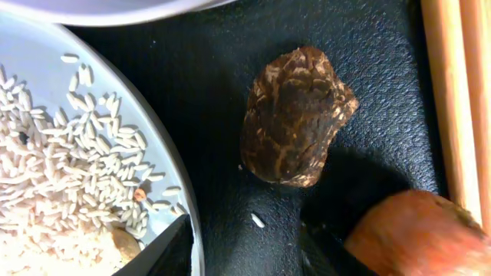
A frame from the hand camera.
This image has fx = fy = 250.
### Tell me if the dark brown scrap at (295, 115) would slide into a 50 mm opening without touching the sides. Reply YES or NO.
YES

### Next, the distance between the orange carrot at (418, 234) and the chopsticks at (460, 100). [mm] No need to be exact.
41 mm

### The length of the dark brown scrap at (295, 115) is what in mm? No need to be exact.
41 mm

